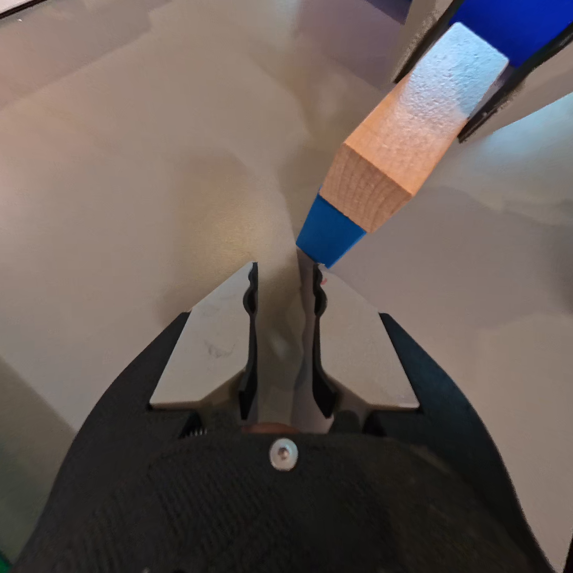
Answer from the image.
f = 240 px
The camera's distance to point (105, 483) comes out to 5 centimetres.
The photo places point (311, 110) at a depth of 20 centimetres.
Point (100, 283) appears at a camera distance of 14 centimetres.
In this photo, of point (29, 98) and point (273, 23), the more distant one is point (273, 23).
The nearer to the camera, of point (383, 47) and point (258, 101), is point (258, 101).
